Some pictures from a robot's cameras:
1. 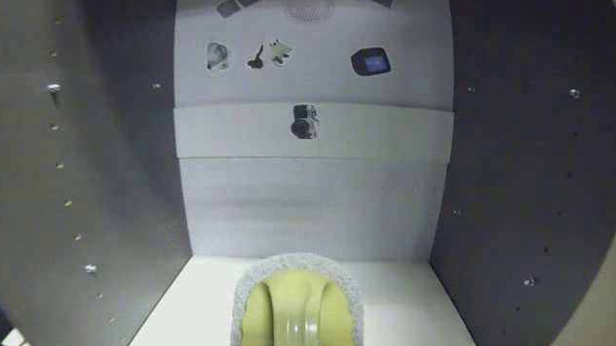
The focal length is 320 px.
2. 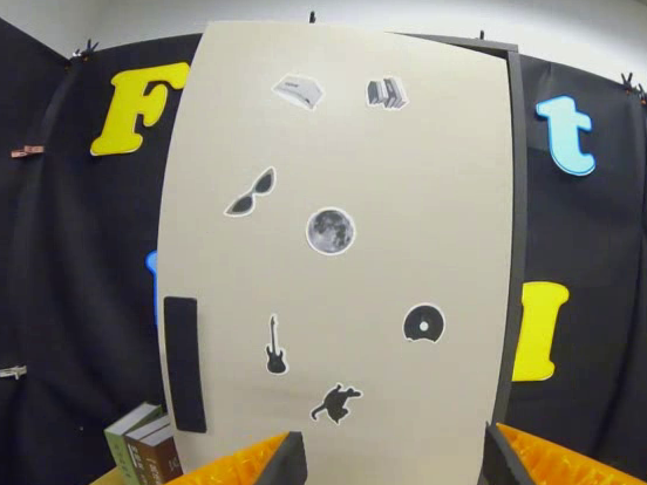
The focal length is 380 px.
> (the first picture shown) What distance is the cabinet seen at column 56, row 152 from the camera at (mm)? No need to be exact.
168
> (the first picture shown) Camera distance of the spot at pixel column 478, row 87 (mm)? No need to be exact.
294
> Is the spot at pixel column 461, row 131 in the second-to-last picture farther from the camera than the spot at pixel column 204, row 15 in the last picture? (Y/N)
N
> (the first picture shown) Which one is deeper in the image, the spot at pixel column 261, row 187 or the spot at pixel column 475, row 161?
spot at pixel column 261, row 187
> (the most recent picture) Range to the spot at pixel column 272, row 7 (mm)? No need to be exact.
876
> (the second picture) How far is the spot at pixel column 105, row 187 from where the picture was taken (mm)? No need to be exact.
796
